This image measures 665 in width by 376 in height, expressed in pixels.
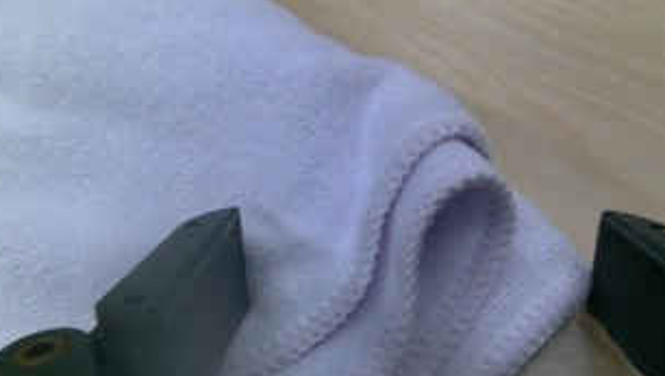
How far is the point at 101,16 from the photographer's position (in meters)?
0.17

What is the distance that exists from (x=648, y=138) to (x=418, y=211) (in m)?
0.07

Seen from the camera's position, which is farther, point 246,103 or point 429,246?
point 246,103

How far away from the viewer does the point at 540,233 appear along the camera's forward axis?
0.299ft

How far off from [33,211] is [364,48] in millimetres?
110

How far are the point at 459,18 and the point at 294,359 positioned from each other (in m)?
0.12

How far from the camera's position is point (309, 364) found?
0.301 ft

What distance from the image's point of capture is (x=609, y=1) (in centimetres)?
14.1

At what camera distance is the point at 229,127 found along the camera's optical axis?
0.14 metres

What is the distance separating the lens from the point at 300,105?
0.424 ft

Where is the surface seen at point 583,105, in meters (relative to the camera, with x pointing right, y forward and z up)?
(0.070, 0.126, 0.023)

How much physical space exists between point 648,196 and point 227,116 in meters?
0.11

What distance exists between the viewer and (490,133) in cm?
13.0

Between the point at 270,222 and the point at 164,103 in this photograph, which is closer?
the point at 270,222

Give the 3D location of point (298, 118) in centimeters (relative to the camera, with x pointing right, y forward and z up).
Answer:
(-0.9, 12.8, 1.8)

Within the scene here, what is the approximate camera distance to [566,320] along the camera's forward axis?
0.281 ft

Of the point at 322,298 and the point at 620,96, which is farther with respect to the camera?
the point at 620,96

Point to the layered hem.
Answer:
(427,253)
